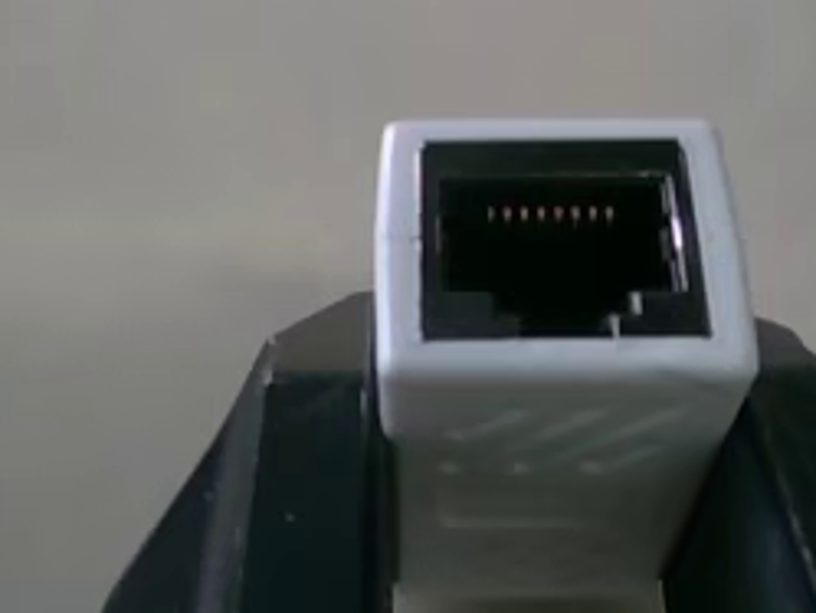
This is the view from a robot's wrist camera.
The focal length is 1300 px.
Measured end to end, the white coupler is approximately 3 cm.
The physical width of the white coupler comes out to 2 cm.
